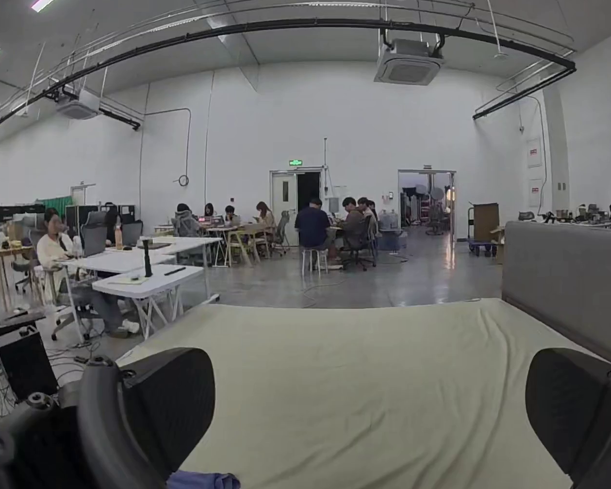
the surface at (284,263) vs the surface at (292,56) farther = The surface at (292,56)
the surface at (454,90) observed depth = 6.3 metres
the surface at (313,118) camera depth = 7.0 metres
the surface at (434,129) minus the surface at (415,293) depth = 3.3 metres
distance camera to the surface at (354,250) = 4.9 metres
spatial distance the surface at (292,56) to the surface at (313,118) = 1.9 metres
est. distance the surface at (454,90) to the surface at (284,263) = 6.7 metres
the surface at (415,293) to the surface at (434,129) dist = 5.5 metres
